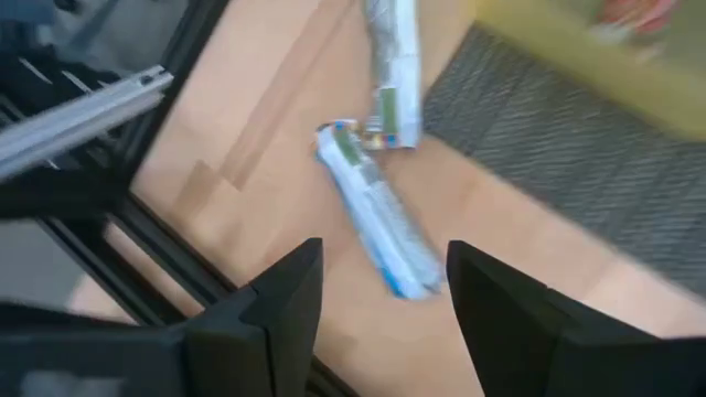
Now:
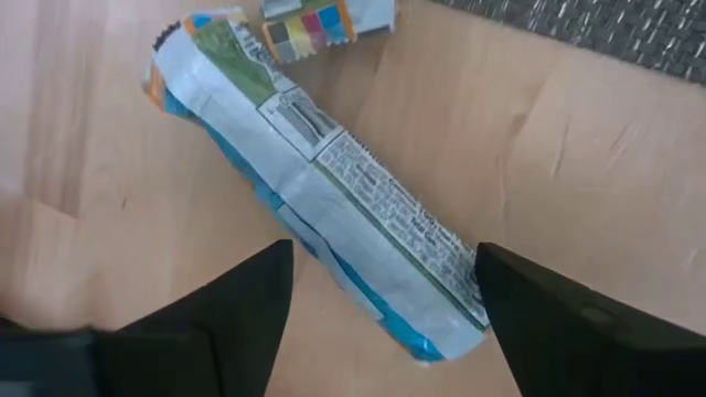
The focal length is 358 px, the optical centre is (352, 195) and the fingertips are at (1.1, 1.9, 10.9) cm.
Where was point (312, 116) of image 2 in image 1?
[375, 174]
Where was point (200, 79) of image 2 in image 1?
[332, 150]
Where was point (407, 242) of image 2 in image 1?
[400, 239]
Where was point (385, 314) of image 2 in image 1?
[383, 266]
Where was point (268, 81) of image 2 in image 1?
[362, 157]
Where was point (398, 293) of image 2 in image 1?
[390, 259]
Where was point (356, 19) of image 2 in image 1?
[401, 141]
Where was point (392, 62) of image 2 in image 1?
[413, 161]
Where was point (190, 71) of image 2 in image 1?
[329, 146]
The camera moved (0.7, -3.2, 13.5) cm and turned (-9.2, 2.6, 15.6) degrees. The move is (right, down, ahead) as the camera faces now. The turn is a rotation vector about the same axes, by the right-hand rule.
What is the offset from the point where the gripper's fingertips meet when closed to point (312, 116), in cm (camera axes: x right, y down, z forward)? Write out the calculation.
Same point in image 1: (375, 174)
Lens distortion: small
With the camera's turn undone = (375, 174) rotated by (9.2, -2.6, -15.6) degrees = (345, 113)
Disparity in x = 345 - 312 = 33 px
Pixels from centre = 345 - 352 = -7 px
Depth = (focal length * move right - pixels from centre * move ahead) / disparity = (358 * 0.7 - (-7) * 13.5) / 33 = (250.6 - (-94.5)) / 33 = 345.1 / 33 = 10.5 cm
Right of the camera = (x - centre x) * depth / focal length = (312 - 352) * 10.5 / 358 = -1.2 cm
Down from the camera = (y - centre y) * depth / focal length = (116 - 195) * 10.5 / 358 = -2.3 cm
Offset = (right, down, depth) - fingertips = (-1.2, -2.3, 10.5) - (1.1, 1.9, 10.9) = (-2.3, -4.2, -0.4) cm
If I closed now, would that point be between the fingertips? no
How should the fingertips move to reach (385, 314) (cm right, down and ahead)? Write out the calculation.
Same point in image 1: (383, 266)
Lens distortion: small
With the camera's turn undone = (383, 266) rotated by (9.2, -2.6, -15.6) degrees = (376, 200)
Disparity in y = 200 - 314 = -114 px
Pixels from centre = 200 - 195 = 5 px
Depth = (focal length * move down - pixels from centre * move ahead) / disparity = (358 * (-3.2) - 5 * 13.5) / (-114) = (-1145.6 - 67.5) / (-114) = -1213.1 / (-114) = 10.6 cm
Right of the camera = (x - centre x) * depth / focal length = (385 - 352) * 10.6 / 358 = 1.0 cm
Down from the camera = (y - centre y) * depth / focal length = (314 - 195) * 10.6 / 358 = 3.5 cm
Offset = (right, down, depth) - fingertips = (1.0, 3.5, 10.6) - (1.1, 1.9, 10.9) = (-0.1, 1.6, -0.3) cm
If I closed now, would that point be between the fingertips? maybe
